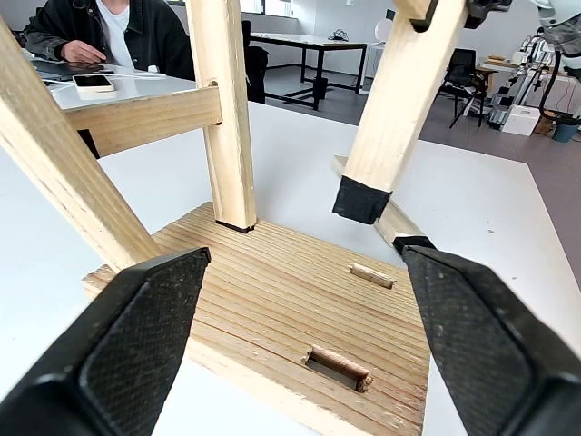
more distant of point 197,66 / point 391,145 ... Point 197,66.
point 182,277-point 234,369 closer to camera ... Point 182,277.
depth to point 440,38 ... 0.142m.
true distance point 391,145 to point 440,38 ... 0.058m.
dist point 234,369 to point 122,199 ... 0.114m.
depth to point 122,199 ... 0.146m.
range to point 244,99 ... 0.217m.
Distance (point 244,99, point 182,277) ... 0.181m.
